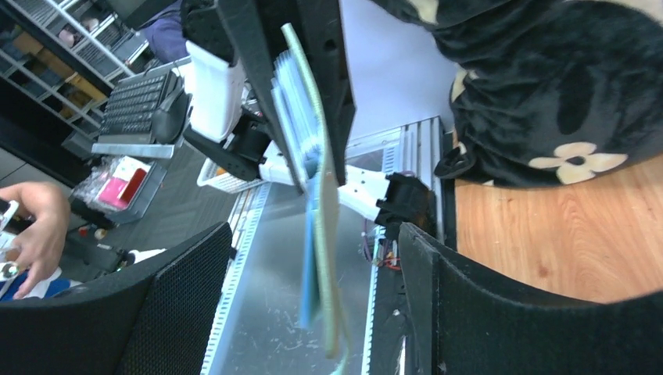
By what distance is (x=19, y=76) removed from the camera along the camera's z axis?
11.887 feet

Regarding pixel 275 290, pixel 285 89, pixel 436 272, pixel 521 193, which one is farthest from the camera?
pixel 275 290

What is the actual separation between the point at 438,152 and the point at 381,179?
24.6cm

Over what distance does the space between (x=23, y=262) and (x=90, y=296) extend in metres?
0.98

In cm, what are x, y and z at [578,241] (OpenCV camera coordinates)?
(35.0, 7.8, 46.6)

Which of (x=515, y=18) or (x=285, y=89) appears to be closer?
(x=285, y=89)

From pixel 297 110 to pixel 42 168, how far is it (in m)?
4.26

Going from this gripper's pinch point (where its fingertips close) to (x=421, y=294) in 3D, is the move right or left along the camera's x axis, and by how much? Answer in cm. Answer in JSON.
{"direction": "right", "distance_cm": 3.7}

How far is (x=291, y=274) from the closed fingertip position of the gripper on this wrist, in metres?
0.58

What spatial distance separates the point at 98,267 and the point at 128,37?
3.86m

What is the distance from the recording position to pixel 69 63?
3.59 m

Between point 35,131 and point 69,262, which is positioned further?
point 35,131

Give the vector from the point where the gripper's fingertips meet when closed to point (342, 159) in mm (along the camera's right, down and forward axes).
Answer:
(15, -36, 62)

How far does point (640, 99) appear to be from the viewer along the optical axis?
38.4 cm

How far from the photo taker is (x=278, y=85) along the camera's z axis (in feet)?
0.59

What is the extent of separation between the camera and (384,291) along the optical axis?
571 mm

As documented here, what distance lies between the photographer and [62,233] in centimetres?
85.9

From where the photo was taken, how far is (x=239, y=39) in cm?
19.3

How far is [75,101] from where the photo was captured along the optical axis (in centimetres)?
394.7

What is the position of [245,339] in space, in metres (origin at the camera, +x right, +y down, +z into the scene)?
(-0.165, 0.304, 0.662)

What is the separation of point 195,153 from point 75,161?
1.49m

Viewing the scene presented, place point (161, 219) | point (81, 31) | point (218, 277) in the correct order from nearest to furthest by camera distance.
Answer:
point (218, 277), point (161, 219), point (81, 31)

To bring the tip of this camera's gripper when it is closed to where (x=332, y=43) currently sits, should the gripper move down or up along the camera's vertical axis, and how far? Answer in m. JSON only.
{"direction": "up", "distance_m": 0.105}

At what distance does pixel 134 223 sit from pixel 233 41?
356.1 centimetres

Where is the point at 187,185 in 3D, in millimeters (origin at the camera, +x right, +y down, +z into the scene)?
(-1307, 0, 3109)

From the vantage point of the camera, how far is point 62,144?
12.296ft

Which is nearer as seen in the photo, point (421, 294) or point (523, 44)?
point (421, 294)
